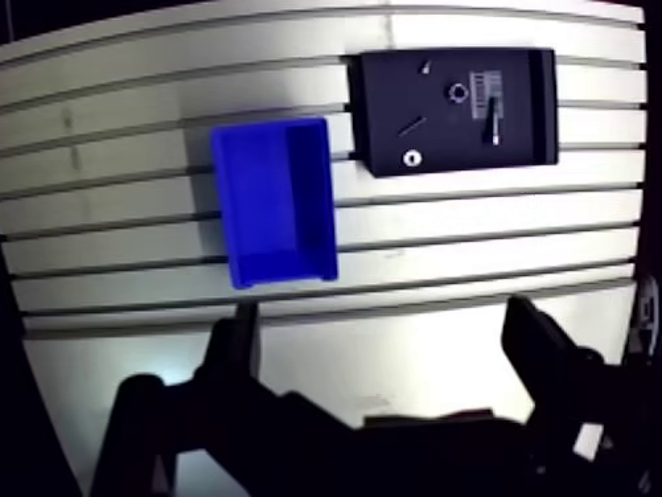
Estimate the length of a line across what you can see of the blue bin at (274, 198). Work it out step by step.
Physical span ≈ 10.3 cm
Edges: (220, 208), (333, 197)
Span in pixels = √((333 − 220)² + (208 − 197)²) = 114 px
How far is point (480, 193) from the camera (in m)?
0.533
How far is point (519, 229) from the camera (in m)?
0.542
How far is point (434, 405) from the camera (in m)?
0.607
